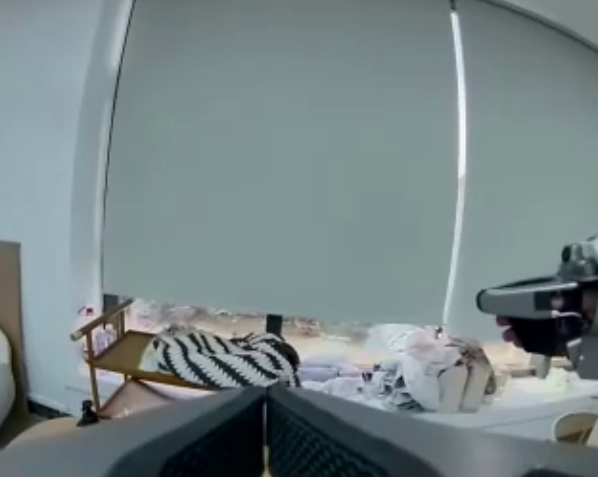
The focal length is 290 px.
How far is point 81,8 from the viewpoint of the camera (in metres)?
0.991

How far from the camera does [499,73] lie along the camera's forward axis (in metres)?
1.284

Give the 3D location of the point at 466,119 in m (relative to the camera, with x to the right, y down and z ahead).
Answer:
(0.829, -0.580, 1.291)

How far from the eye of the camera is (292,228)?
1.288 metres

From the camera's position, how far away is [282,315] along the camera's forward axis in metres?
1.315

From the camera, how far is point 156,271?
1.277m

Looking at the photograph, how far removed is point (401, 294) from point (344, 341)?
1.503ft

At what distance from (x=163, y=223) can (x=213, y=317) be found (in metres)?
0.555

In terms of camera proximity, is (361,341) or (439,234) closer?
(439,234)

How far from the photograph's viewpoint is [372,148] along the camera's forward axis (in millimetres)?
1281

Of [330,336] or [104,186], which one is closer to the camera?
[104,186]

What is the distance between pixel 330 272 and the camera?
1306 mm

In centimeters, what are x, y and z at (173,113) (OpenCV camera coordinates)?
(-58.6, -60.2, 124.0)

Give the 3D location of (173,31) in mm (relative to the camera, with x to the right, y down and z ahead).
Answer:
(-612, -1069, 1214)

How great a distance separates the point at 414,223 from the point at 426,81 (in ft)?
2.272

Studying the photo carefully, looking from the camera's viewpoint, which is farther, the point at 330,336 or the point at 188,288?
the point at 330,336

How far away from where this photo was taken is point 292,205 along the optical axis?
128.2cm

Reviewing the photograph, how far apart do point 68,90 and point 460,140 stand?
1872 millimetres

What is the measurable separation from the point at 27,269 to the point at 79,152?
639 mm

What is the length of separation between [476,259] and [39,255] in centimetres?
211.0

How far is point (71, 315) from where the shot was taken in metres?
1.080
